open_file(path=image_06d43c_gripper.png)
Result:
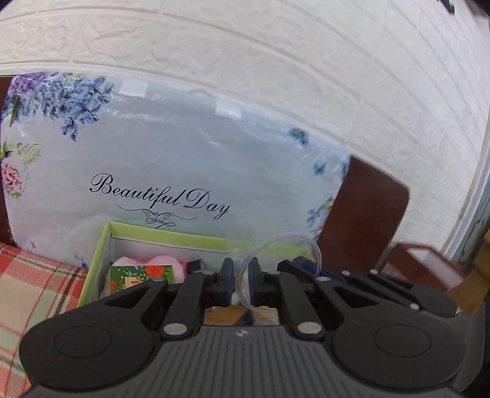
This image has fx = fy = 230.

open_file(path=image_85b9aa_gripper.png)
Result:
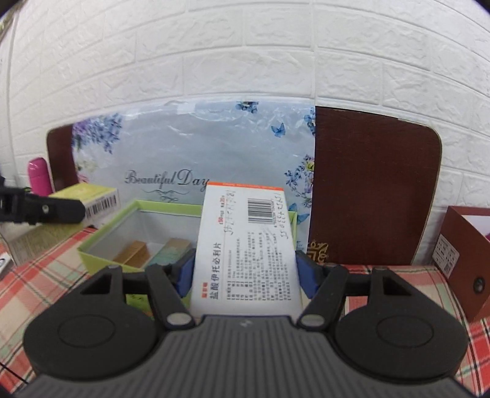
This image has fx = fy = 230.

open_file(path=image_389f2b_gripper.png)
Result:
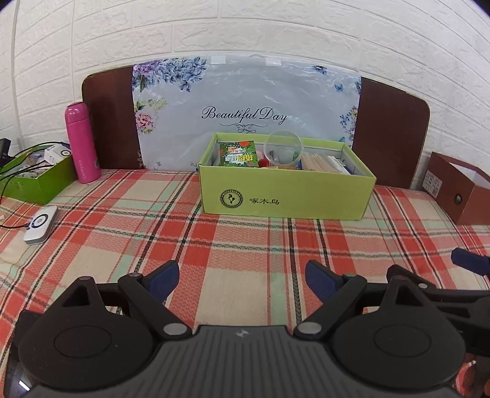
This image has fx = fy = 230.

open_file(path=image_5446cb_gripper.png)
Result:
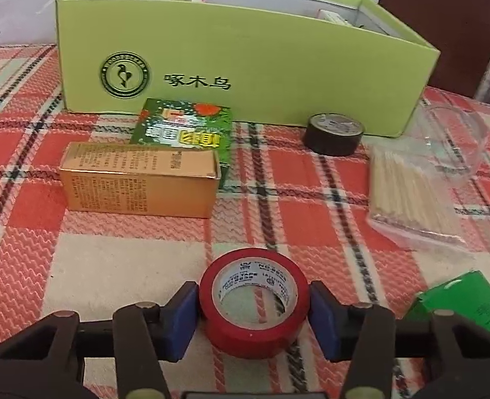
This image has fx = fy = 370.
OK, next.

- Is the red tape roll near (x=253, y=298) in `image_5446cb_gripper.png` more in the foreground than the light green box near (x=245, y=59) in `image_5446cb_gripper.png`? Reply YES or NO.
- YES
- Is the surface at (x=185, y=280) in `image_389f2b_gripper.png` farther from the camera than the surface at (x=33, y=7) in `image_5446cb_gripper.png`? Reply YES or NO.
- NO
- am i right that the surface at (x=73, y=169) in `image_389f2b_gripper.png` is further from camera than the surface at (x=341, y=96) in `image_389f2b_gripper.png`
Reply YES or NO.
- YES
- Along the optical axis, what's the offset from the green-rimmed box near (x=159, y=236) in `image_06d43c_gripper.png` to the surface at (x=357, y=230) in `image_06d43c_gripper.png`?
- 10.4 cm
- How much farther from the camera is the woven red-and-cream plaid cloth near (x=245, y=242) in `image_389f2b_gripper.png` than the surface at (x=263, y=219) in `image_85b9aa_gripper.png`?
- 16.7 cm
